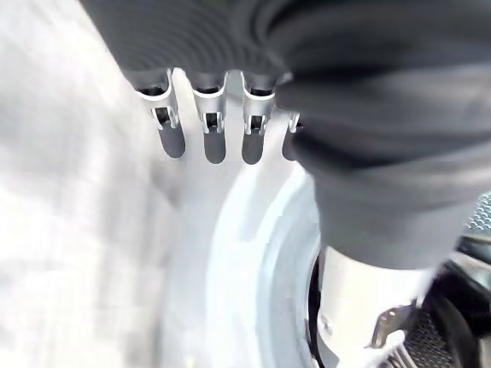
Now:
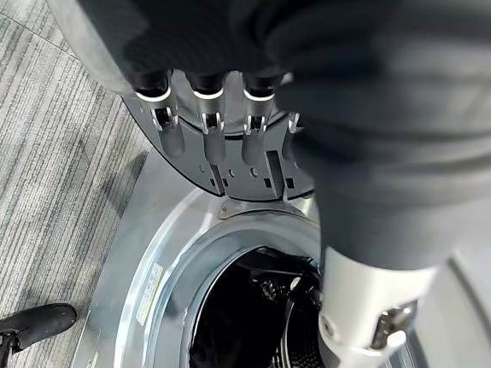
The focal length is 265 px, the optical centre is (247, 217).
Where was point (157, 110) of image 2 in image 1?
on the gripper
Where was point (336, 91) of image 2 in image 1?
on the gripper
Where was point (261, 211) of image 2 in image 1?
hidden
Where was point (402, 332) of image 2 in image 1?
on the gripper
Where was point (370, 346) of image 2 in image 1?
on the gripper
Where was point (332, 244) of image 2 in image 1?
on the gripper
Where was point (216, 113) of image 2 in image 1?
on the gripper
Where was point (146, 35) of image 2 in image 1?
on the gripper
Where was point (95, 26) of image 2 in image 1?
on the gripper
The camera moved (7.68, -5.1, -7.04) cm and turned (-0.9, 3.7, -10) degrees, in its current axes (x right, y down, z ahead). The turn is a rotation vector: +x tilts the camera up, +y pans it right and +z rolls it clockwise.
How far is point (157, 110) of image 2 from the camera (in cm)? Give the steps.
Match in image 1: it moves with the camera, so can't triangulate
Depth by eye ≈ 12.7 cm
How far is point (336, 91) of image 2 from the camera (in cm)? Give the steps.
Match in image 1: it moves with the camera, so can't triangulate
Depth by eye ≈ 4.6 cm
